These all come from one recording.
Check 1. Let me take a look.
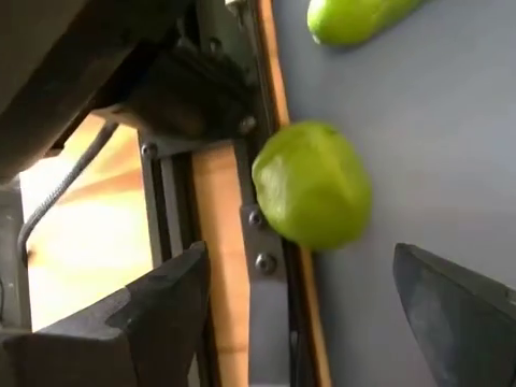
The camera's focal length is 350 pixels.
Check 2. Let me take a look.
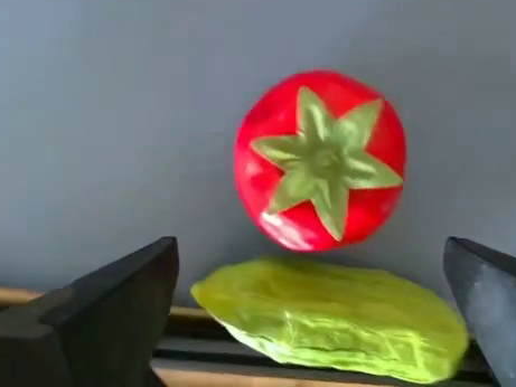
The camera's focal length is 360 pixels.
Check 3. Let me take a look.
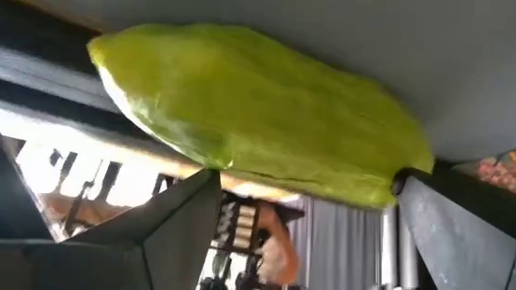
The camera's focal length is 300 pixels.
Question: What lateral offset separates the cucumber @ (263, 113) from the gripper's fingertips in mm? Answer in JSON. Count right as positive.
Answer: {"right_mm": -16}

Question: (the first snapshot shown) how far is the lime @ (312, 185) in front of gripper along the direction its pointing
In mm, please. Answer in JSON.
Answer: {"result_mm": 31}

